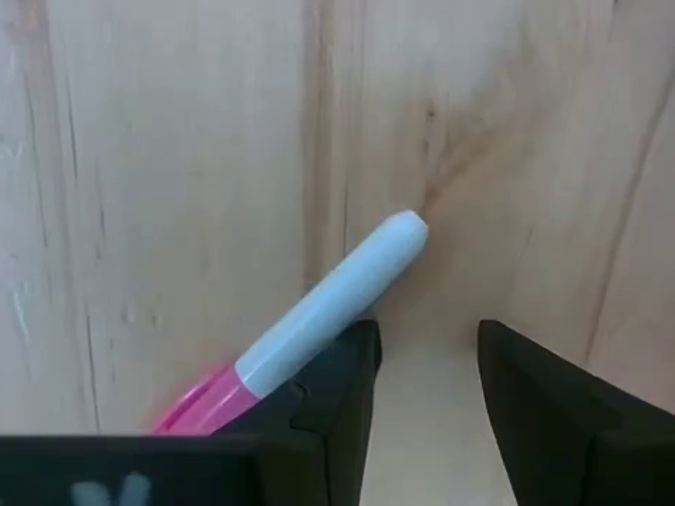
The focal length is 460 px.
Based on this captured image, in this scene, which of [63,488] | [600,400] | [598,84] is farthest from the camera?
[598,84]

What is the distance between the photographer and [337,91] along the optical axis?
0.09m

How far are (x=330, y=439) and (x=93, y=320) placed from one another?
5.9 centimetres

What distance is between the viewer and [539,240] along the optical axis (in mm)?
92

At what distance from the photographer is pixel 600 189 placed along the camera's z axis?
8.9 cm

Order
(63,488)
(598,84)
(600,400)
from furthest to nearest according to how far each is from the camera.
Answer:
1. (598,84)
2. (600,400)
3. (63,488)

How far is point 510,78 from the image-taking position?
0.277 feet

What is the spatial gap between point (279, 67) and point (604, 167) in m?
0.07

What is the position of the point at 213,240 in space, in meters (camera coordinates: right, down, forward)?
(-0.023, -0.002, 0.091)

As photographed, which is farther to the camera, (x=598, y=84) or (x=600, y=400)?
(x=598, y=84)

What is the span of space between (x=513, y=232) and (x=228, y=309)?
0.06 m

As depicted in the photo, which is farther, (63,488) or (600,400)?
(600,400)

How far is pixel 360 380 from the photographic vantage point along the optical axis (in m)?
0.08

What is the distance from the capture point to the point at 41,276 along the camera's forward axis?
3.74 inches

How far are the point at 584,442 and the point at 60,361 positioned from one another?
97 mm

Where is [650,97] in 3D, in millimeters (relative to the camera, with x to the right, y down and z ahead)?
(61, -31, 85)

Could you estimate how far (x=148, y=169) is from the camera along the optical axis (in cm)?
9.0

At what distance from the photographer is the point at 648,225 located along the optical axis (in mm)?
91

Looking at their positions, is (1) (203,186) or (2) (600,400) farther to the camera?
(1) (203,186)

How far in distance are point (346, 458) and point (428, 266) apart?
0.133 ft

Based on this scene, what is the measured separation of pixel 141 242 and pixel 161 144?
1.9cm

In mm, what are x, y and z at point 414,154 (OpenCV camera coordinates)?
(15, -19, 88)

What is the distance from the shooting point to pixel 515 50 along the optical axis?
83 millimetres
